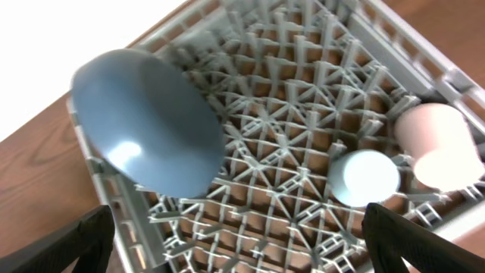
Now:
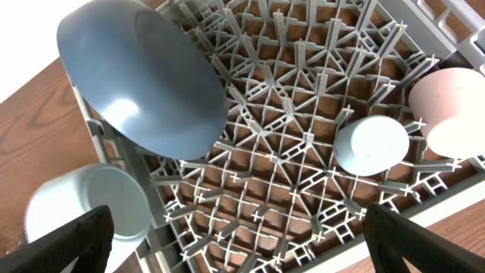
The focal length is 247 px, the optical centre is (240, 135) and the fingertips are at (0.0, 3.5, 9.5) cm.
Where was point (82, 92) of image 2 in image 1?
[87, 133]
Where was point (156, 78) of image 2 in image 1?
[158, 121]
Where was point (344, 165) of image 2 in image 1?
[339, 197]
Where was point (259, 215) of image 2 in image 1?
[258, 249]
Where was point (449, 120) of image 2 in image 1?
[431, 153]
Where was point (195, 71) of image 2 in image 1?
[193, 111]
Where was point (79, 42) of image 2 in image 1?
[92, 91]
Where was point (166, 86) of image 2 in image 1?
[167, 127]
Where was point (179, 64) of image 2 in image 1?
[179, 107]
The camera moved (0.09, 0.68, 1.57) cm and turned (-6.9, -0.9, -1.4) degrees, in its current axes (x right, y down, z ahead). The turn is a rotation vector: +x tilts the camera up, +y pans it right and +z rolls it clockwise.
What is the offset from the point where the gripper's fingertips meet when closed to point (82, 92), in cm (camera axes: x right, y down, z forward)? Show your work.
Same point in image 1: (87, 133)
Lens distortion: small
With the camera's turn undone = (87, 133) rotated by (6.9, 0.9, 1.4) degrees = (91, 100)
Shift in x = 91 − 82 = 9 px, too small to triangulate
Depth ≈ 19.1 cm
Right of the camera ≈ -12.4 cm
Down from the camera ≈ -3.3 cm
Offset = (right, down, depth) − fingertips = (-12.4, -3.3, 19.1) − (0.0, 3.5, 9.5) = (-12.4, -6.8, 9.6) cm
Is that point where the fingertips would close? no
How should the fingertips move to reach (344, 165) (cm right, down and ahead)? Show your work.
Same point in image 1: (339, 197)
Lens distortion: small
With the camera's turn undone = (339, 197) rotated by (6.9, 0.9, 1.4) degrees = (340, 169)
Shift in x = 340 − 344 = -4 px, too small to triangulate
Depth ≈ 31.9 cm
Right of the camera ≈ 13.6 cm
Down from the camera ≈ 4.0 cm
Offset = (right, down, depth) − fingertips = (13.6, 4.0, 31.9) − (0.0, 3.5, 9.5) = (13.6, 0.5, 22.4) cm
Is that point where the fingertips would close? no
